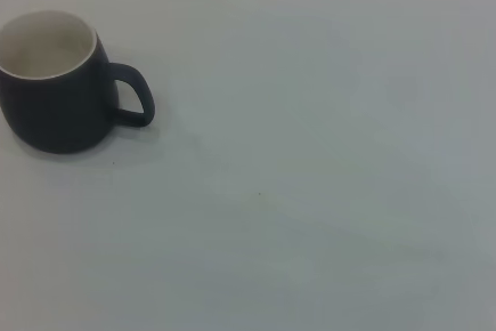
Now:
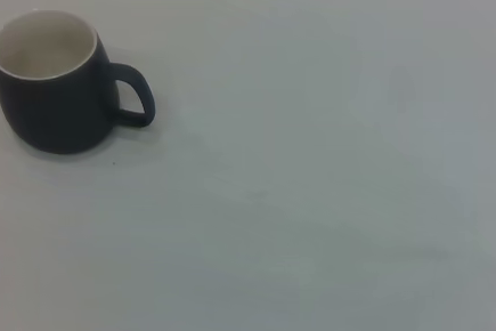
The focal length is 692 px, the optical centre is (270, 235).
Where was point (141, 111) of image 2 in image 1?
[141, 110]
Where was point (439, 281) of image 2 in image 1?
[438, 281]
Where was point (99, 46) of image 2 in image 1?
[99, 46]
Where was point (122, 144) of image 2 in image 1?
[121, 143]
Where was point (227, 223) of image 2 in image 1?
[226, 222]
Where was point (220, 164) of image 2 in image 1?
[219, 164]
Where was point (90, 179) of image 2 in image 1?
[89, 179]
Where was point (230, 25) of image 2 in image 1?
[230, 25]
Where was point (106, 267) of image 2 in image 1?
[105, 267]
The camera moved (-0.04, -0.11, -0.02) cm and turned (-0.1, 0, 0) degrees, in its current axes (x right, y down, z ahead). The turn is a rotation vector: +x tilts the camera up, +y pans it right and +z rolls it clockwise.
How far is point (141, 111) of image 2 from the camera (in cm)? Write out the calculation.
In image 1: (141, 110)
Lens distortion: small
Without the rotation = (141, 110) rotated by (0.1, 0, 0) degrees = (141, 109)
Parallax in y = 109 - 111 = -2 px, too small to triangulate
Depth by eye ~ 60.9 cm
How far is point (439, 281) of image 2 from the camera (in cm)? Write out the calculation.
In image 1: (438, 281)
Lens distortion: small
Without the rotation = (438, 281) rotated by (0.1, 0, 0) degrees = (438, 280)
Parallax in x = 438 - 439 = -1 px, too small to triangulate
Depth by eye ~ 53.2 cm
